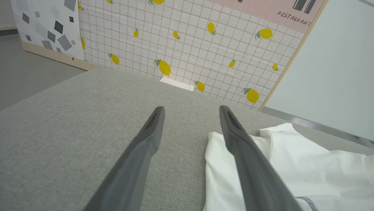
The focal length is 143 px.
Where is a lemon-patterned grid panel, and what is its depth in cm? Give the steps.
Pixel: (181, 44)
Opposite edges: (79, 12), (282, 69)
Size in pixels = sqrt((282 - 79)^2 + (69 - 12)^2) = 211 px
True size: about 124.6 cm
Distance = focal length * true size / size in pixels = 143 * 124.6 / 211 = 84.4 cm
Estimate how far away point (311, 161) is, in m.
0.230
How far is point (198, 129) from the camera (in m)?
0.280
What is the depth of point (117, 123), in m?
0.248
